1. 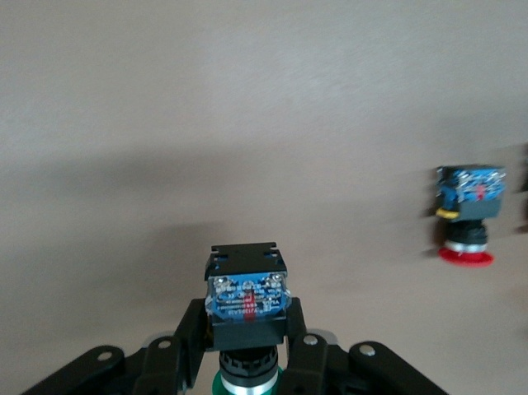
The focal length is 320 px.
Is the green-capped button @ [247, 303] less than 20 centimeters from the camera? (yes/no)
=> yes
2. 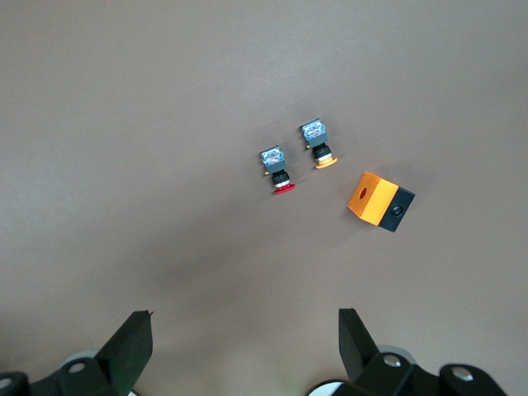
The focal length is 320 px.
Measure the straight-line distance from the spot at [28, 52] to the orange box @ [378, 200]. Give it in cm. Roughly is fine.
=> roughly 60 centimeters
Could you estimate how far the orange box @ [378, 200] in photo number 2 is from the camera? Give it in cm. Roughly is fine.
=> roughly 50 centimeters
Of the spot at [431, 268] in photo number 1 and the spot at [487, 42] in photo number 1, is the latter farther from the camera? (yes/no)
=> no
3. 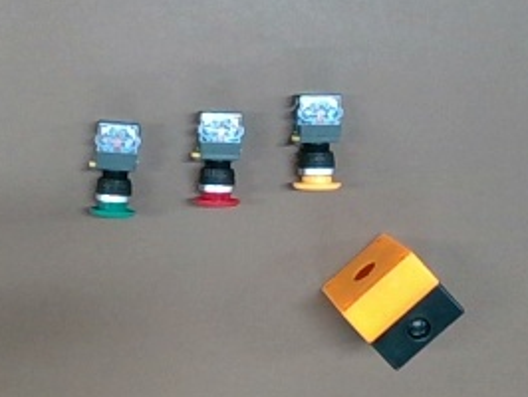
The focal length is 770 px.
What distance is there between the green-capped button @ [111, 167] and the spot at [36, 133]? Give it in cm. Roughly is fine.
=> roughly 7 centimeters
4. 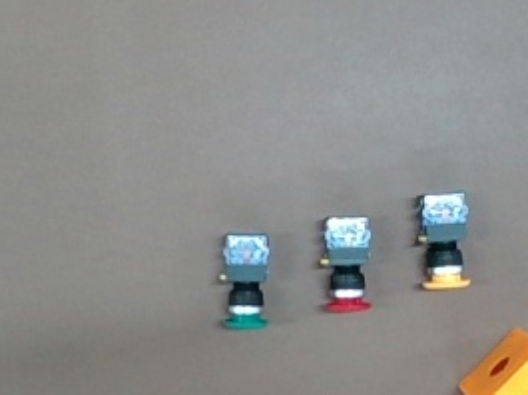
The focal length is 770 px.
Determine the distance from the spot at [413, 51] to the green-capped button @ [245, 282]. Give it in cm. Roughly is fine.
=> roughly 23 centimeters
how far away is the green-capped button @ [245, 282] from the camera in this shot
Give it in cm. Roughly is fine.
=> roughly 63 centimeters
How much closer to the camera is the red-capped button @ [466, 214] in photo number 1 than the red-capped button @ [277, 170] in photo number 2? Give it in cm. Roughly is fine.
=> 29 centimeters
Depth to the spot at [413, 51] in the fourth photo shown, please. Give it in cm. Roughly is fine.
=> roughly 65 centimeters
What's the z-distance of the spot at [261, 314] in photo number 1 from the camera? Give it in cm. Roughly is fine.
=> roughly 14 centimeters
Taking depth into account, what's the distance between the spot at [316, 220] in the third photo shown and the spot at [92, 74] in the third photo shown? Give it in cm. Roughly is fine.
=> roughly 23 centimeters
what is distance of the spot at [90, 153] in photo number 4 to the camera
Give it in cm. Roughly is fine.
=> roughly 65 centimeters
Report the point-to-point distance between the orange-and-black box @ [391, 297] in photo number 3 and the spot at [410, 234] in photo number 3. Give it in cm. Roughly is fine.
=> roughly 9 centimeters
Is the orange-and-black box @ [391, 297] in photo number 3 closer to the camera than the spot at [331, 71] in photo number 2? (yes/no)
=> no
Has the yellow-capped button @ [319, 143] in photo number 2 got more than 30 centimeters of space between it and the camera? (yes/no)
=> yes
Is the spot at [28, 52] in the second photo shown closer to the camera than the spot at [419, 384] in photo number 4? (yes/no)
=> yes
